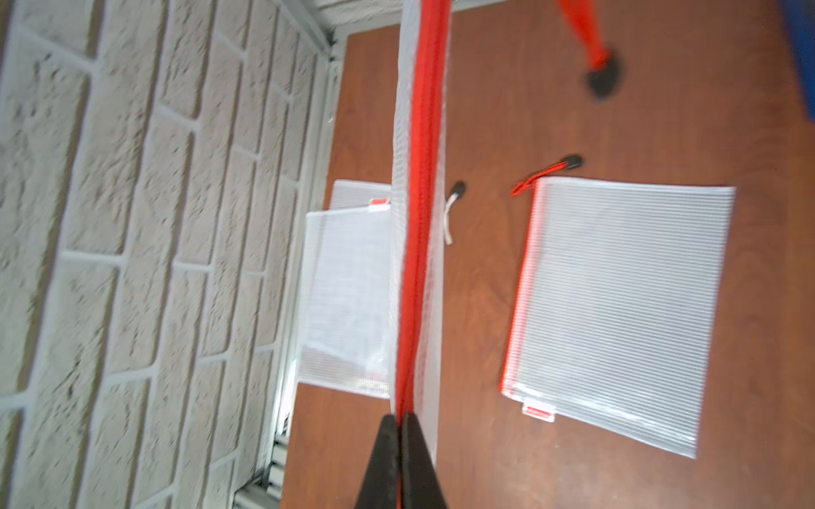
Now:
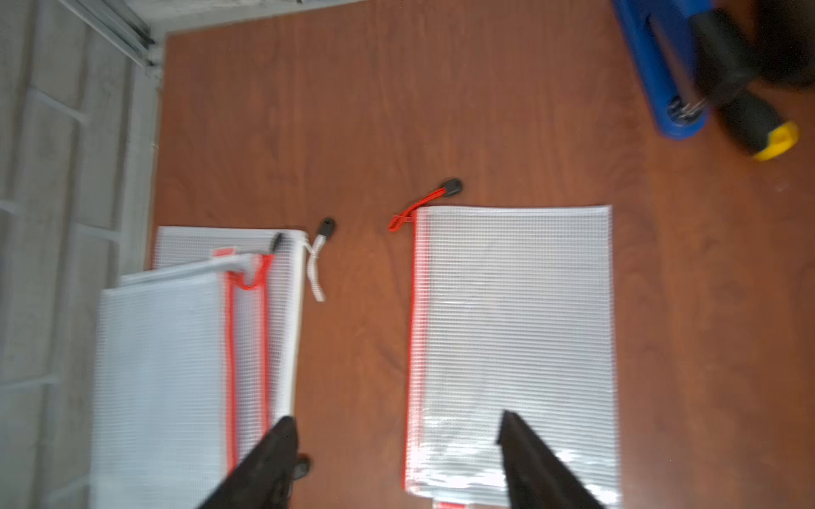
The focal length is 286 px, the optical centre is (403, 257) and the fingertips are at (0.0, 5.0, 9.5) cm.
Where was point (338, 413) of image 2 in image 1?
[454, 328]
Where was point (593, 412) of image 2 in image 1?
[682, 365]
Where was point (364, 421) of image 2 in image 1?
[473, 337]
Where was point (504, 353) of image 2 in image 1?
[602, 304]
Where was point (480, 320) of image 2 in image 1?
[583, 274]
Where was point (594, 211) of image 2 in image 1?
[716, 190]
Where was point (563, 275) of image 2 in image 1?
[671, 245]
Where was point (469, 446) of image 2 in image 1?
[559, 370]
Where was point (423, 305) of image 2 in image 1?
[533, 256]
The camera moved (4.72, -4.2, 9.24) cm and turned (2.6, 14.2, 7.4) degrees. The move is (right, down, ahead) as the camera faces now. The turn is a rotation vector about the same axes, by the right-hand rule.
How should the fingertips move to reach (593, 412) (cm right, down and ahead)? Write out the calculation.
Same point in image 1: (682, 365)
Lens distortion: small
Corrected for the turn = (682, 365) rotated by (-2.6, -14.2, -7.4) degrees = (581, 332)
Parallax in y = 332 - 412 = -80 px
Pixels from centre = 332 - 257 = 75 px
Depth = (focal length * move down - pixels from centre * move ahead) / parallax = (286 * (-4.2) - 75 * 9.24) / (-80) = (-1201.2 - 693) / (-80) = -1894.2 / (-80) = 23.7 cm
Right of the camera ~ 15.9 cm
Down from the camera ~ 12.1 cm
Offset = (right, down, depth) - fingertips = (15.9, 12.1, 23.7) - (0.0, 5.0, 9.5) = (15.9, 7.1, 14.2) cm
Is that point where the fingertips would close? no
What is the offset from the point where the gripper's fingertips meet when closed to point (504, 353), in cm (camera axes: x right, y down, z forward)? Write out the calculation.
Same point in image 1: (602, 304)
Lens distortion: small
Corrected for the turn = (602, 304) rotated by (-2.6, -14.2, -7.4) degrees = (516, 292)
Parallax in y = 292 - 353 = -61 px
Pixels from centre = 292 - 257 = 35 px
Depth = (focal length * move down - pixels from centre * move ahead) / parallax = (286 * (-4.2) - 35 * 9.24) / (-61) = (-1201.2 - 323.4) / (-61) = -1524.6 / (-61) = 25.0 cm
Right of the camera ~ 8.9 cm
Down from the camera ~ 7.9 cm
Offset = (right, down, depth) - fingertips = (8.9, 7.9, 25.0) - (0.0, 5.0, 9.5) = (8.9, 2.9, 15.5) cm
Is that point where the fingertips would close? no
